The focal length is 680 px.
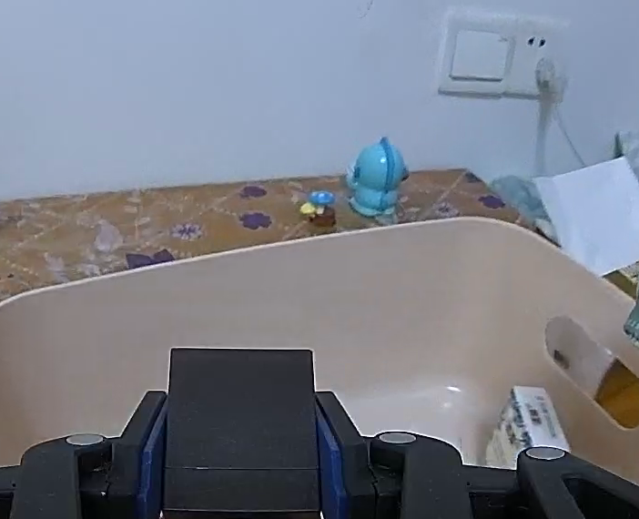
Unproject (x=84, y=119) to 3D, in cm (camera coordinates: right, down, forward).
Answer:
(-20.8, -12.5, 56.9)

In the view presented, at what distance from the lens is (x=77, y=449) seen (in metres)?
0.097

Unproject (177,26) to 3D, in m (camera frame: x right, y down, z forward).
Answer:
(-0.120, -0.203, 0.558)

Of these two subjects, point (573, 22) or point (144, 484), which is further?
point (573, 22)

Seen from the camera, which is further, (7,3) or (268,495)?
(7,3)

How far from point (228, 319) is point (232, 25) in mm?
346

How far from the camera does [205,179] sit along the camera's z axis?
0.644 meters

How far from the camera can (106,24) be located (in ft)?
1.748

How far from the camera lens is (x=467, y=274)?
384 mm

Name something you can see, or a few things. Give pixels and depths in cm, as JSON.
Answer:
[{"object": "beige bin", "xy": [426, 288], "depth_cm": 38.2}, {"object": "small carton", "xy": [531, 429], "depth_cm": 30.8}]

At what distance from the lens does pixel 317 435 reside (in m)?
0.126

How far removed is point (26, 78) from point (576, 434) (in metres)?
0.500

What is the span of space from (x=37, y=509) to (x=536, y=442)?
26.7 centimetres

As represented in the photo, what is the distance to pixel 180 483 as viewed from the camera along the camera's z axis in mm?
115

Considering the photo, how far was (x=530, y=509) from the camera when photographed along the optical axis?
8.9 cm

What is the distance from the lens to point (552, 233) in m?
0.438

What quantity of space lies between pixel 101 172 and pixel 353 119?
0.829 ft

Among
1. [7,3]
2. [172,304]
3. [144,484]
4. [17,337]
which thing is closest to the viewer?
[144,484]
